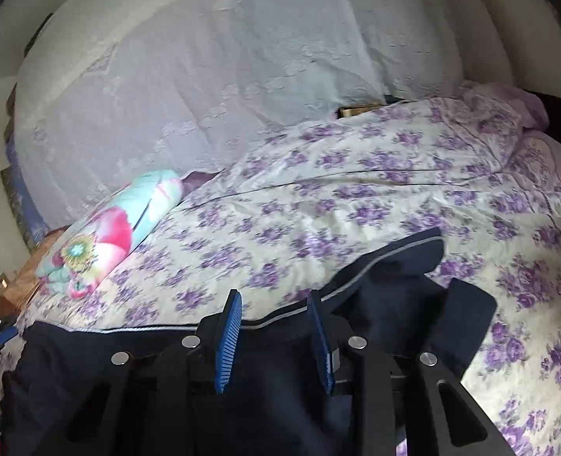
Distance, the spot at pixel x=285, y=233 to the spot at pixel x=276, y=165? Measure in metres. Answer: 0.177 metres
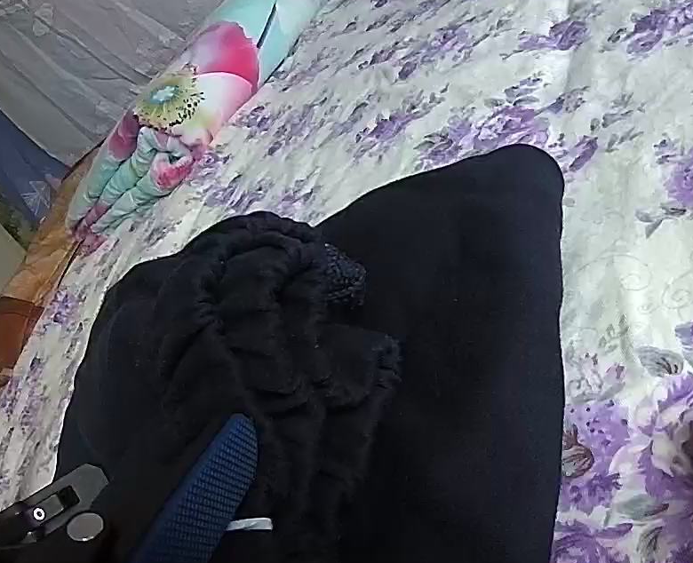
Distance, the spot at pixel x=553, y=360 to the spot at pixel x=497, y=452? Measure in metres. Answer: 0.026 metres
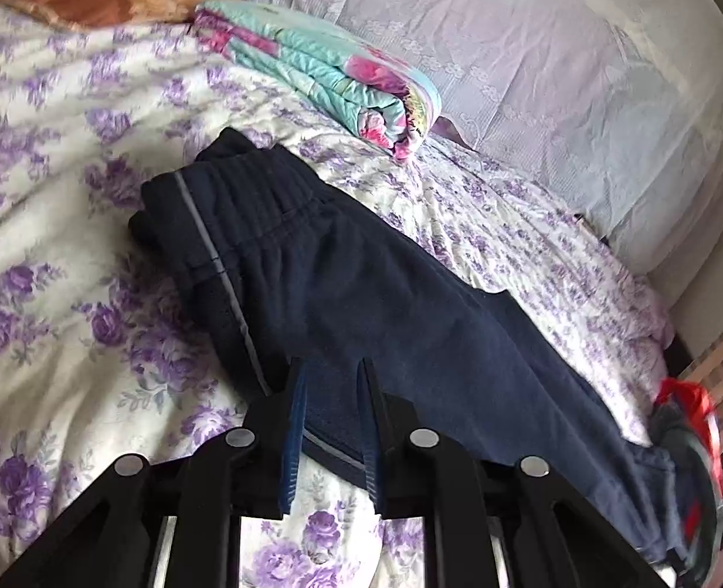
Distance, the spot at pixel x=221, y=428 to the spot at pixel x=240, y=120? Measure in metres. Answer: 0.313 metres
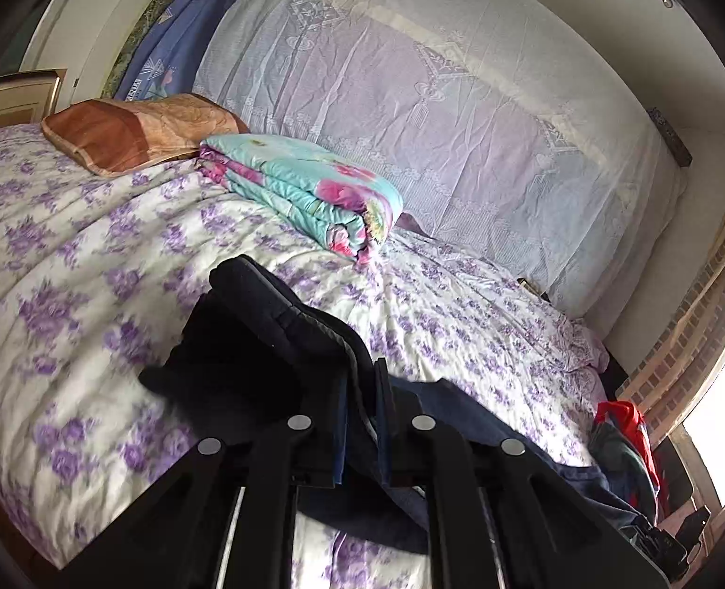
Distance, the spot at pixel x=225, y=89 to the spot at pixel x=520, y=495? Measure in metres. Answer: 1.121 metres
